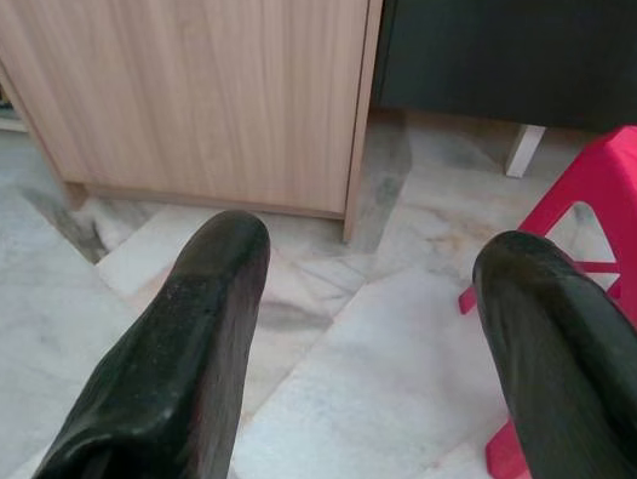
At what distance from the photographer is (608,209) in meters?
0.537

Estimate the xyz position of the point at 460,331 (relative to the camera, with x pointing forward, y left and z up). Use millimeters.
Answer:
(897, -261, -168)

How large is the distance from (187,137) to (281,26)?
275 mm

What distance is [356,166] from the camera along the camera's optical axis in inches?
32.98

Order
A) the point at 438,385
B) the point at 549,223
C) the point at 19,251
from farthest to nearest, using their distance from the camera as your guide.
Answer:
the point at 19,251
the point at 438,385
the point at 549,223

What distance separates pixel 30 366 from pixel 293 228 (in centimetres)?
52.1

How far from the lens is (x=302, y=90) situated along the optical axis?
28.89 inches

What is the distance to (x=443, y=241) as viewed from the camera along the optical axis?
1024 mm

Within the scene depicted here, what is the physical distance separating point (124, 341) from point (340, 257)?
926 millimetres

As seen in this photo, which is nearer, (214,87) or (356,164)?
(214,87)

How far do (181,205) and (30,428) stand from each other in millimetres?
480

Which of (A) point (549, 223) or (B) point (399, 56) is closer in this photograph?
(A) point (549, 223)

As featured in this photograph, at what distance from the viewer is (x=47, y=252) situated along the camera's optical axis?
0.966 meters

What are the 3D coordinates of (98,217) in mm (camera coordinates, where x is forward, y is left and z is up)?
(1024, 450, 45)

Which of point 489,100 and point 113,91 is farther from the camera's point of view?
point 489,100

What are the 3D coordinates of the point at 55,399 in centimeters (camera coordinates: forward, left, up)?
(79.5, 41.5, -25.2)

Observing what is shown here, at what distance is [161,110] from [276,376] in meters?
0.474

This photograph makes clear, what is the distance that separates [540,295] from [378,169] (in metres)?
1.097

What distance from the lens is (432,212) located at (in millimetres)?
1075

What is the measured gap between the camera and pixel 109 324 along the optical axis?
0.877 m

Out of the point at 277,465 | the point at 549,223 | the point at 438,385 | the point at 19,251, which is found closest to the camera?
the point at 549,223

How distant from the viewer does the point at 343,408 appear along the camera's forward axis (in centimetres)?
80.2

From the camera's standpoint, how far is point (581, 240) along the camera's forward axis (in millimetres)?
1049
